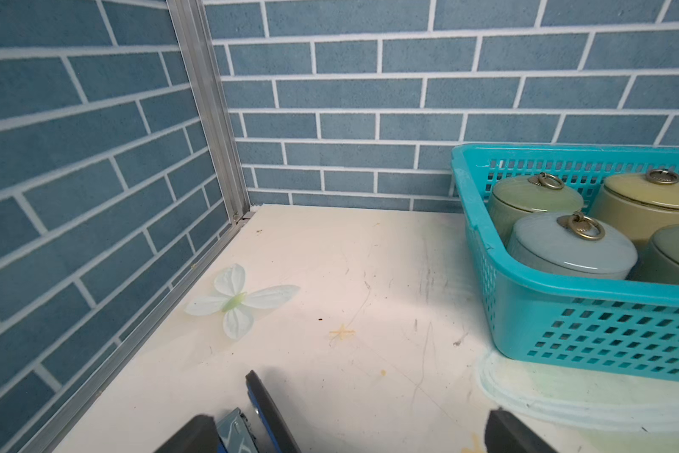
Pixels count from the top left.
Operator check: the teal basket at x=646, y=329 left or right of TCP?
Answer:
right
Operator check: the tea canister at x=561, y=243 left or right of TCP?
Answer:
right
How far past the fingertips, in the pointing direction, is the tea canister at x=561, y=243? Don't use digits.
Answer:
thirteen centimetres
The teal basket — how far ahead of the fingertips along the approach axis? Don't use digits.
Answer:
eight centimetres
